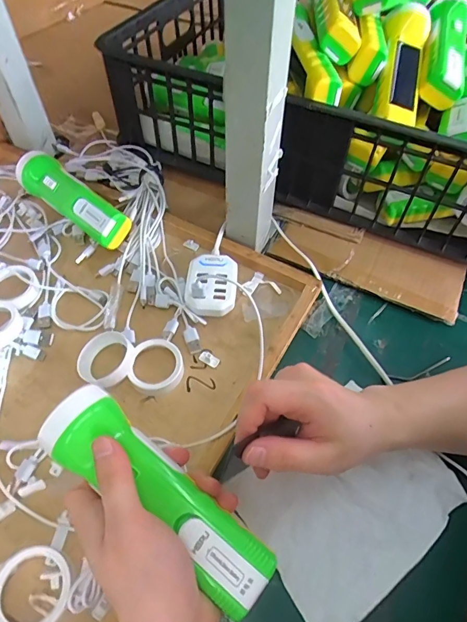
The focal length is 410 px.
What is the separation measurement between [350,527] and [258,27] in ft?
1.272

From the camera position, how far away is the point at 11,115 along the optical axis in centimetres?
52.5

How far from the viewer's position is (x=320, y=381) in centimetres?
27.7

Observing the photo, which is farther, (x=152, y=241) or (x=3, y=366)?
(x=152, y=241)

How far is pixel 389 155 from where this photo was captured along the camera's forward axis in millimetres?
463

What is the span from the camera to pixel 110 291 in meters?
0.440

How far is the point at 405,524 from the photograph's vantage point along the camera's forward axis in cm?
33.0

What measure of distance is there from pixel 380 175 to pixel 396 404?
274mm

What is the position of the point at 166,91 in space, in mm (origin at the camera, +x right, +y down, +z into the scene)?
(-81, -264, 490)

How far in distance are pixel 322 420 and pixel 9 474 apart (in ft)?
0.849

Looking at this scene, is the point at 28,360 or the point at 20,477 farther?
the point at 28,360

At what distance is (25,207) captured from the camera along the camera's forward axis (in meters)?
0.514

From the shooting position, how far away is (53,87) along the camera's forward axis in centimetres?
73.9

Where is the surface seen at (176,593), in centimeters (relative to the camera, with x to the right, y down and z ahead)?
(-3.0, 14.9, 21.5)

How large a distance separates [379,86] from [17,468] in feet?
1.686

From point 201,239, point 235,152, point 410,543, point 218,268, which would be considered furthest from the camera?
point 201,239

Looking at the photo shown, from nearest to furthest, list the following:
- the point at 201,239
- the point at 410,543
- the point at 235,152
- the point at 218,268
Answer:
the point at 410,543 → the point at 235,152 → the point at 218,268 → the point at 201,239

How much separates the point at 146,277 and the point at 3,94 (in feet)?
0.988

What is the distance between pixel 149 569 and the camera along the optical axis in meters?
0.213

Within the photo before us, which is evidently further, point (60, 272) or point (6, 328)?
point (60, 272)

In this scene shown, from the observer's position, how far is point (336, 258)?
485mm

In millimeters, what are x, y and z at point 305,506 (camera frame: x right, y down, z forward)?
(59, 159, 331)

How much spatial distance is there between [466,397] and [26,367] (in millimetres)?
396
